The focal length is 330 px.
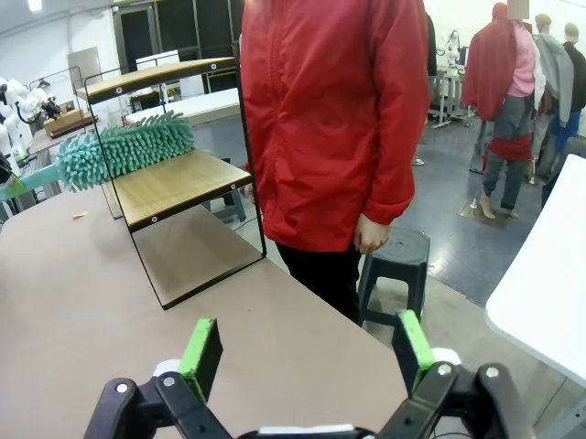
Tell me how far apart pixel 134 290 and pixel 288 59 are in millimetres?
524

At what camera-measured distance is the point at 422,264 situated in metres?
1.220

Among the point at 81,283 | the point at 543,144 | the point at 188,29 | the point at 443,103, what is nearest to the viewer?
the point at 81,283

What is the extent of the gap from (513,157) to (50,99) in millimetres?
3222

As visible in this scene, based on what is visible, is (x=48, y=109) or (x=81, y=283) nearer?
(x=81, y=283)

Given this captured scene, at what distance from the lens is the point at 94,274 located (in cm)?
57.6

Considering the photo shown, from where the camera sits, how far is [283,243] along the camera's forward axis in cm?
79.5

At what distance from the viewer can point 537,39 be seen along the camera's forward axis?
187.8 cm

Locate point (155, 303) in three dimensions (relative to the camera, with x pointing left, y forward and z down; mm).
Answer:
(230, 506, 125)

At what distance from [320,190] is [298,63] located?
25.8 cm

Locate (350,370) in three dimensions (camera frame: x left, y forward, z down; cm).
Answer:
(-7.1, 38.4, 18.0)

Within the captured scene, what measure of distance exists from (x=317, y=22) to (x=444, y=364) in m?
0.602

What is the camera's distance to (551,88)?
2.015m

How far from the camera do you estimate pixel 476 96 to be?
5.974 feet

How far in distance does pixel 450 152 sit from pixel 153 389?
12.199 ft

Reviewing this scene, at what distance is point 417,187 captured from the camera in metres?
2.603

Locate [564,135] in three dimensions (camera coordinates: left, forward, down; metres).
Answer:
(-2.503, 2.210, -0.853)

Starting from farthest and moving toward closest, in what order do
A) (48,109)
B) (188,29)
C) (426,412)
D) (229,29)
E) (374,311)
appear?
(229,29) → (188,29) → (48,109) → (374,311) → (426,412)

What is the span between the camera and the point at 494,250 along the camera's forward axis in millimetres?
1826

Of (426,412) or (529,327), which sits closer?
(426,412)

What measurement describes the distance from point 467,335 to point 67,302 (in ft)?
4.916

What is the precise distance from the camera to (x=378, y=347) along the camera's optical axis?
1.348 feet

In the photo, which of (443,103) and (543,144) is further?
(443,103)
